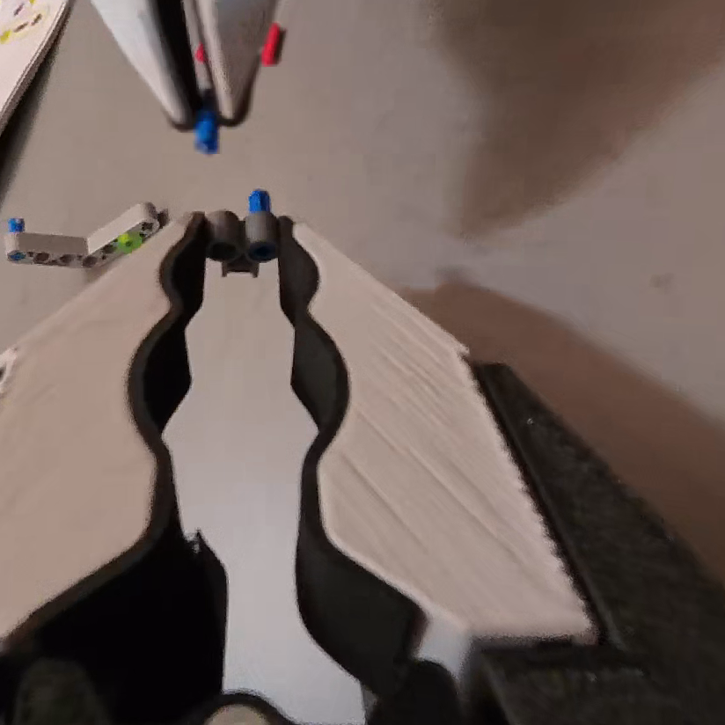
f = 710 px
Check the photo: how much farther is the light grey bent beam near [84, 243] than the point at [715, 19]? Around 2.0 inches
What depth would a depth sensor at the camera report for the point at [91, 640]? Around 2.7 inches
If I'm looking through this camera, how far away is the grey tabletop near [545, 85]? Around 7.3 inches
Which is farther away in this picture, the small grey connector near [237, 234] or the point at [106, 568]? The small grey connector near [237, 234]
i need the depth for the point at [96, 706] Around 2.3 inches
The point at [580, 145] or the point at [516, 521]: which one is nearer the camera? The point at [516, 521]
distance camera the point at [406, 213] Around 7.4 inches
